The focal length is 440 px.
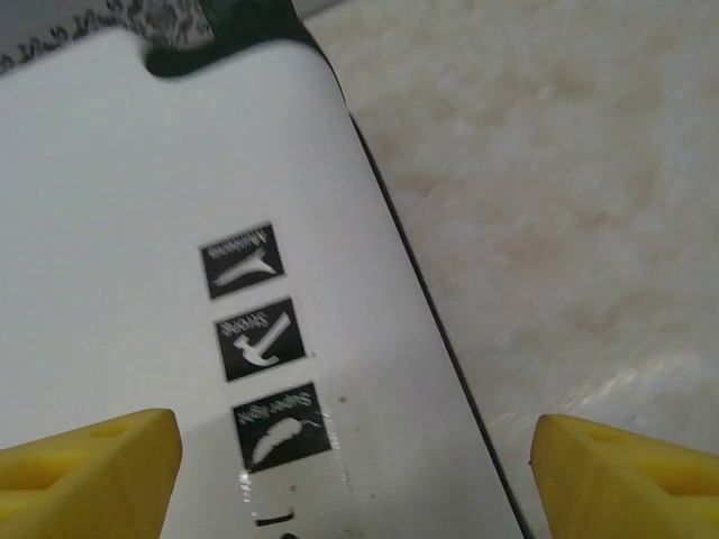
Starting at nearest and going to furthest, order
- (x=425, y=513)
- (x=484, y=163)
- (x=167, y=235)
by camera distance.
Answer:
(x=425, y=513) < (x=167, y=235) < (x=484, y=163)

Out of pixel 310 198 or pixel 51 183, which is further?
pixel 51 183

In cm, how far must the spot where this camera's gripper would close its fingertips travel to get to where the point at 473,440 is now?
4.7

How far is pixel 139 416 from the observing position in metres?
0.086

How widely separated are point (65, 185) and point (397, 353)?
153 millimetres

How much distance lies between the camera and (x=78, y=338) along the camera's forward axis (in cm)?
15.8

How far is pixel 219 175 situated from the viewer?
16.7cm

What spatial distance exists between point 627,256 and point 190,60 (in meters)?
0.327

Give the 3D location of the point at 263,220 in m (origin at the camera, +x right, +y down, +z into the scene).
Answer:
(-0.031, -0.019, 0.157)

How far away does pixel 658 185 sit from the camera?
0.349 meters

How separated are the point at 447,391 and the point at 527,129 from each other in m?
0.332

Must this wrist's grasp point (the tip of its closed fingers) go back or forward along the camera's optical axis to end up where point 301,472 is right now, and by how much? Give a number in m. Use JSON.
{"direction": "forward", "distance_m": 0.032}

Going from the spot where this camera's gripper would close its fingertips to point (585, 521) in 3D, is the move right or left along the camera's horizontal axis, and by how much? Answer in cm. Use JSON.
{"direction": "right", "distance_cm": 3.9}

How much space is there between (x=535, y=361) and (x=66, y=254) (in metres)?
0.301

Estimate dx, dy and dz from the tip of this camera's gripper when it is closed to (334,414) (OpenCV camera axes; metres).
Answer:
(-0.006, 0.008, 0.037)

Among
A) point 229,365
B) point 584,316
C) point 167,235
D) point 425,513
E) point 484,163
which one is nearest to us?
point 425,513

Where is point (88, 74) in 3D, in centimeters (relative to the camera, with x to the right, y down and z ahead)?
(-11.8, -8.8, 19.5)

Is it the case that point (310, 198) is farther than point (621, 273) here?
No

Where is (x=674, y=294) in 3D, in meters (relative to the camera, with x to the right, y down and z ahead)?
(0.237, 0.016, 0.321)

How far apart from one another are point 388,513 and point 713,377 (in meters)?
0.298

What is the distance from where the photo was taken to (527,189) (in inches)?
14.59

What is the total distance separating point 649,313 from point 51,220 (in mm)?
372

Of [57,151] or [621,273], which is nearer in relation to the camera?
[57,151]

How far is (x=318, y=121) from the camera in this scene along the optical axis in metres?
0.164

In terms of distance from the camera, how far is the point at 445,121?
408mm

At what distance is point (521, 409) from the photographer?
31.8 centimetres

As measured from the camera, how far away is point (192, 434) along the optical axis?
137 millimetres
